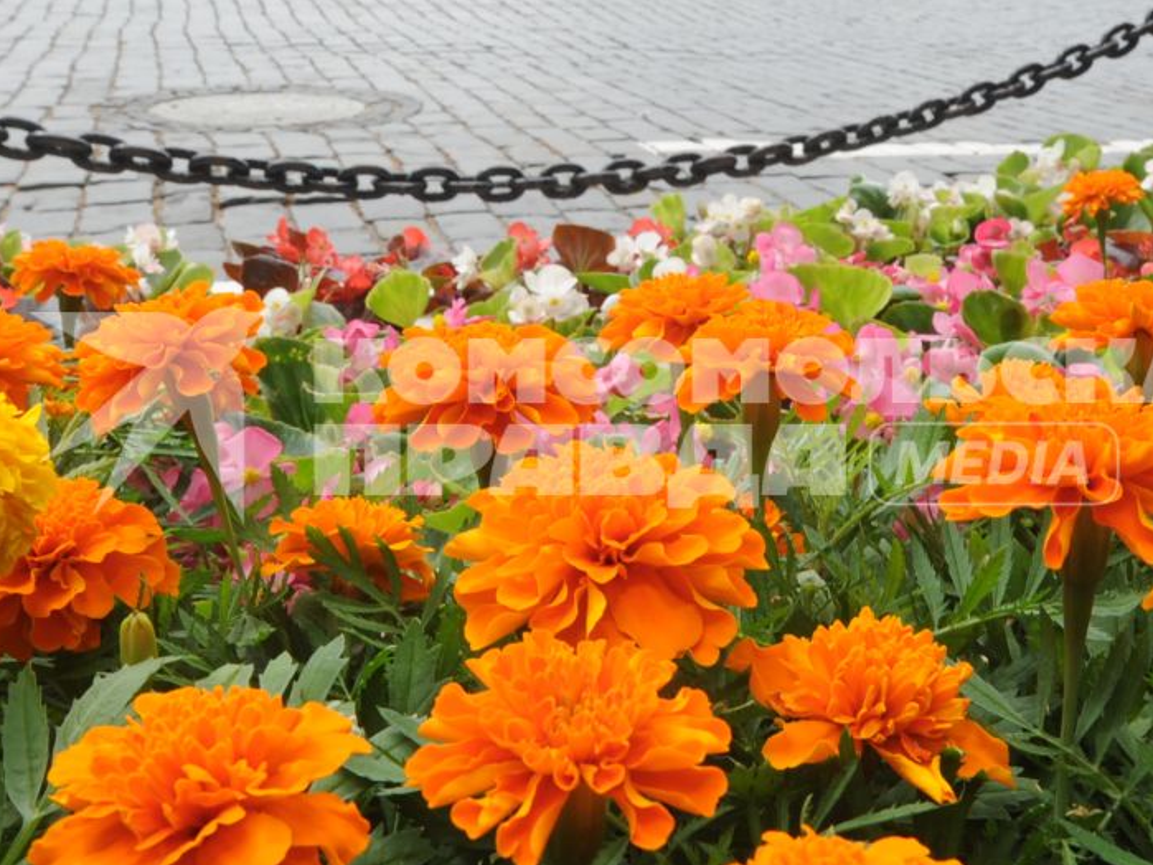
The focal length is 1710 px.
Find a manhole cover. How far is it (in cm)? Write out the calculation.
Pixel: (269, 109)
Opposite edges: (131, 106), (409, 106)
Apparent size = 409 - 131 = 278 px
True size ≈ 67.9 cm
Distance from the camera = focal length · true size / apparent size = 1710 · 67.9 / 278 = 417.7 cm
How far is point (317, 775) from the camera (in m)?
0.971
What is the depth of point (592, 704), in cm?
97.8
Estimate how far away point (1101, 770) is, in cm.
114.1
